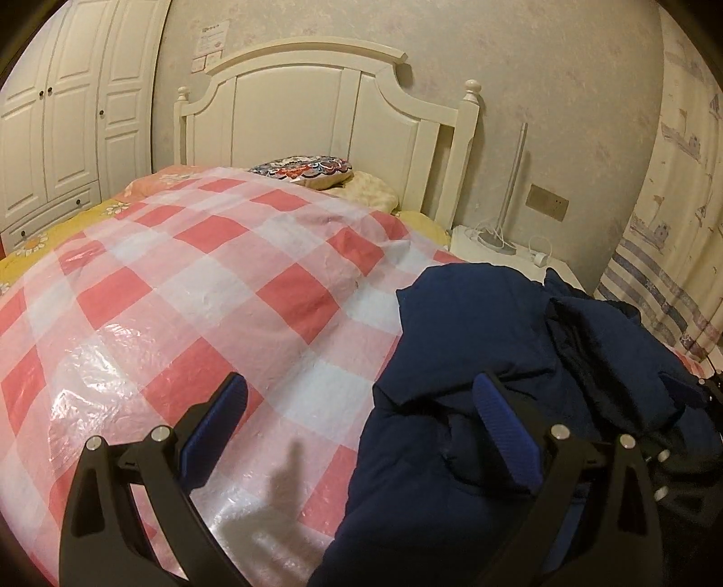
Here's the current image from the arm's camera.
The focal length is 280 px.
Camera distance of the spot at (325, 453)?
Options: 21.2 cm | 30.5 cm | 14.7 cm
14.7 cm

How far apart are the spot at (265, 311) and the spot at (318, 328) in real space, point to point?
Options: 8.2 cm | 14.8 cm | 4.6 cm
4.6 cm

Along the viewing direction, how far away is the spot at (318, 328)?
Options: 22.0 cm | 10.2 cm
22.0 cm

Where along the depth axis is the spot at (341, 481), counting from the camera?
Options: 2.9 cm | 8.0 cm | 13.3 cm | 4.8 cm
13.3 cm

